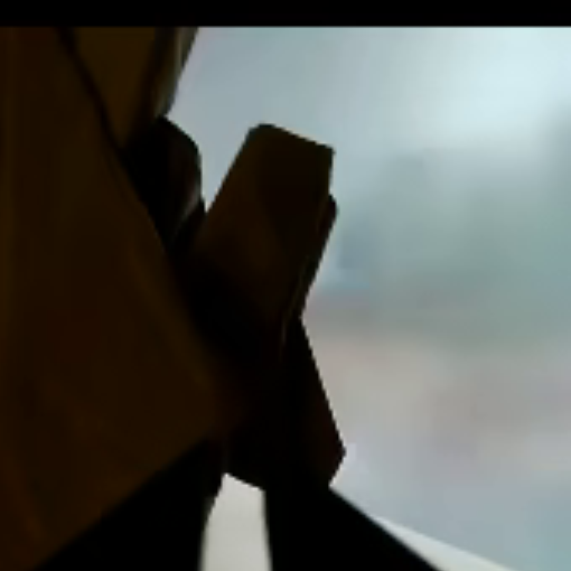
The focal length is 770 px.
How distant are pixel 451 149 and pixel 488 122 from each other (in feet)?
0.044

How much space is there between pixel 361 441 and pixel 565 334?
0.078 metres

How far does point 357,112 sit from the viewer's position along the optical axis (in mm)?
278

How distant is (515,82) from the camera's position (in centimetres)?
24.8

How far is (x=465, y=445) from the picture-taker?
0.254m

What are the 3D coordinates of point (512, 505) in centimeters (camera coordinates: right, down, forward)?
(7.1, 6.9, 24.5)

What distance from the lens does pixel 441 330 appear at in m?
0.259

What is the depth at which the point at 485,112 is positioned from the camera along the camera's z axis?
253 mm

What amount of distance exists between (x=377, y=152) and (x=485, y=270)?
5.6cm

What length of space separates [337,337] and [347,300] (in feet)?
0.046

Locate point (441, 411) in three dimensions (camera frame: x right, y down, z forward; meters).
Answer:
(0.052, 0.042, 0.258)

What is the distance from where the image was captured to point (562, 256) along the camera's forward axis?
0.239 meters

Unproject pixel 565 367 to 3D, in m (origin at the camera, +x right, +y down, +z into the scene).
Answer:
(0.083, 0.025, 0.237)

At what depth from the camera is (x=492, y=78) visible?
25.3 centimetres

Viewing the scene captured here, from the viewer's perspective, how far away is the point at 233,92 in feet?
1.016

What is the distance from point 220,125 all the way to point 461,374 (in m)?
0.138

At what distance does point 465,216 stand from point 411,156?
0.028 metres

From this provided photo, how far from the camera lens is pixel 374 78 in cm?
27.5
